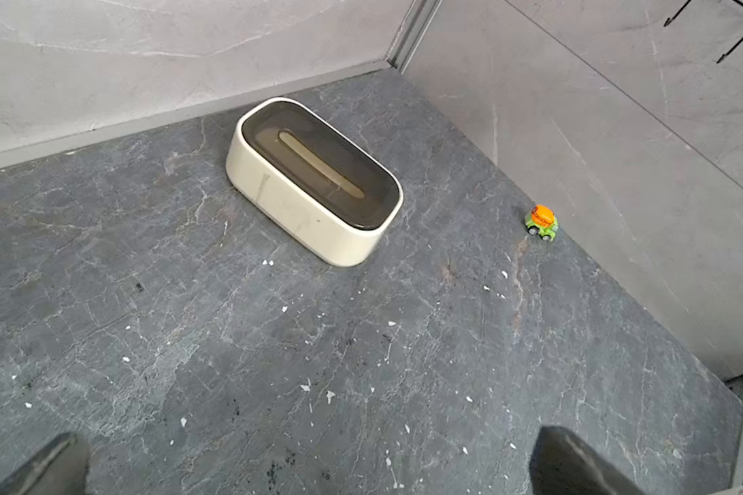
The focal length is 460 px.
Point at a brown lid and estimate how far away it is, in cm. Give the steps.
Position in the image: (303, 147)
Endpoints: (256, 111), (390, 214)
Size in pixels = √((390 − 256)² + (214 − 111)²) = 169 px
True size ≈ 18.8 cm
Distance from the camera = focal length × true size ÷ size in pixels = 460 × 18.8 ÷ 169 = 51.2 cm
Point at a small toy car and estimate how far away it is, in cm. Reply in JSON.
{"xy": [539, 220], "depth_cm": 67.5}
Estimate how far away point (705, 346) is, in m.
0.699
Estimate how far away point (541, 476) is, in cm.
9.5
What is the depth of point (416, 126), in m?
0.760
